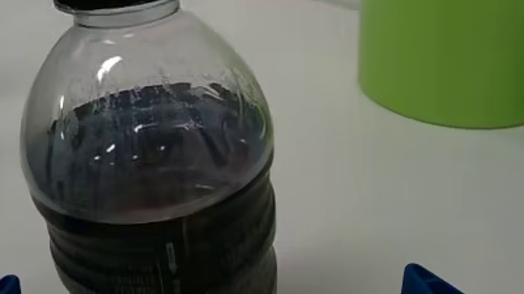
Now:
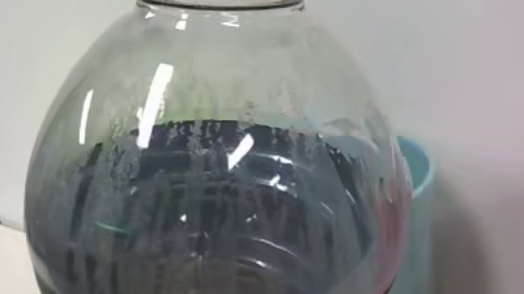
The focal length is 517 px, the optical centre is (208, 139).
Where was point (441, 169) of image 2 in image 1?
out of view
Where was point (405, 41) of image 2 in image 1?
out of view
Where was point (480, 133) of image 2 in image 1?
out of view
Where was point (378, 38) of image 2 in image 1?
out of view
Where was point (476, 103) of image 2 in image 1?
out of view
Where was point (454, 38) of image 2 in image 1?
out of view
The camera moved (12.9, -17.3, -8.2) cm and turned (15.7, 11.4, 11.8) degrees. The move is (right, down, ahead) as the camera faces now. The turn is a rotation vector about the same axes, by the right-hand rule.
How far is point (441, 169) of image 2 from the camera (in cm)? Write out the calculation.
Match in image 1: out of view, so can't triangulate
Depth by eye: about 37.2 cm
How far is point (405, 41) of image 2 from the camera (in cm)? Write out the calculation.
Match in image 1: out of view, so can't triangulate
Depth by eye: about 35.5 cm
